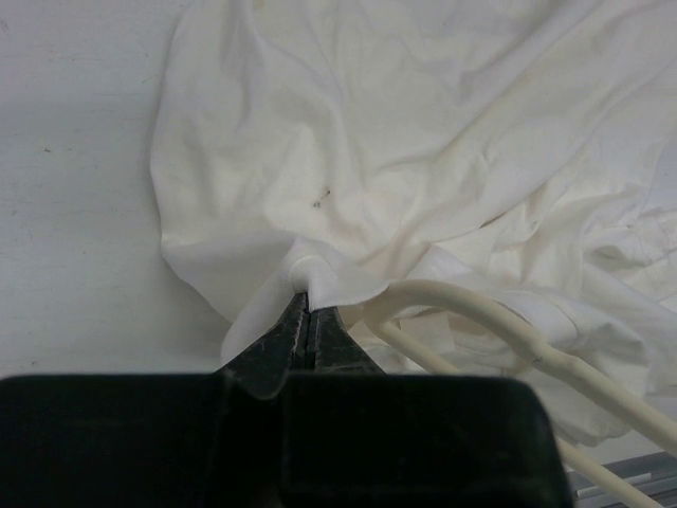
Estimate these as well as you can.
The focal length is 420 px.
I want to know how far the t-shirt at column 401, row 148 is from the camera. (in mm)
Close to 275 mm.
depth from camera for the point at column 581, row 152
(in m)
About 0.313 m from the camera.
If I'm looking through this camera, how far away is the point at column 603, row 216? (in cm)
About 31.2 cm.
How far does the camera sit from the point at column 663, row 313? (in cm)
About 31.2 cm from the camera.
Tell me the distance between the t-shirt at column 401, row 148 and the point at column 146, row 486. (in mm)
About 268 mm apart.
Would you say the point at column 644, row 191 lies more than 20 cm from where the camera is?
Yes
